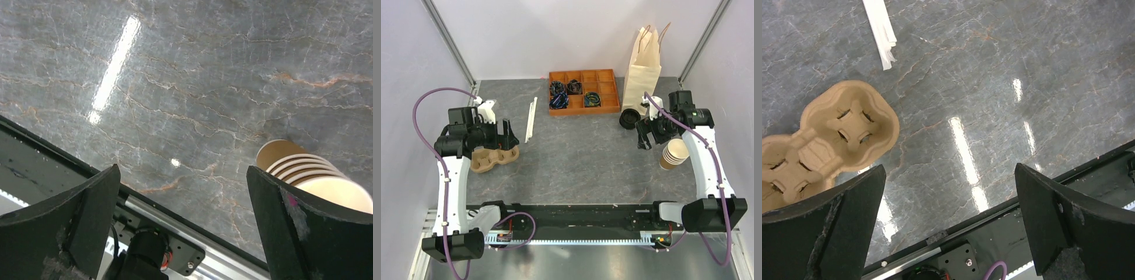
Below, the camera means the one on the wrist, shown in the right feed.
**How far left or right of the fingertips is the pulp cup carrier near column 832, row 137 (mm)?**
To line the gripper up with the pulp cup carrier near column 832, row 137, it needs to move 159mm left.

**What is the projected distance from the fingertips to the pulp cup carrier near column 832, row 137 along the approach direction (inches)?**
The remaining forward travel before the fingers are even with the pulp cup carrier near column 832, row 137 is 4.6in.

